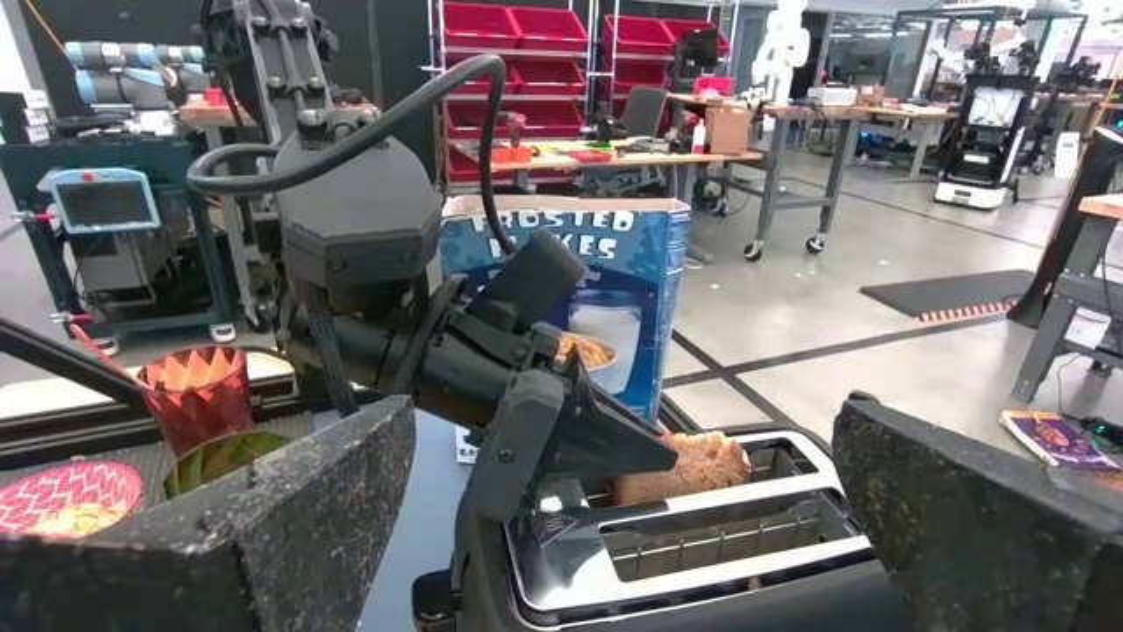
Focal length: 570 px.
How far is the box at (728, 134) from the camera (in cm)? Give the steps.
Physical size ≈ 27.1 cm
Edges: (728, 106), (728, 153)
Apparent size = 153 − 106 = 47 px
Distance from the camera = focal length × physical size / apparent size = 570 × 27.1 / 47 = 328.7 cm
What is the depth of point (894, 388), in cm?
225.0
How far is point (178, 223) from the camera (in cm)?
245.7
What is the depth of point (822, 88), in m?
3.472
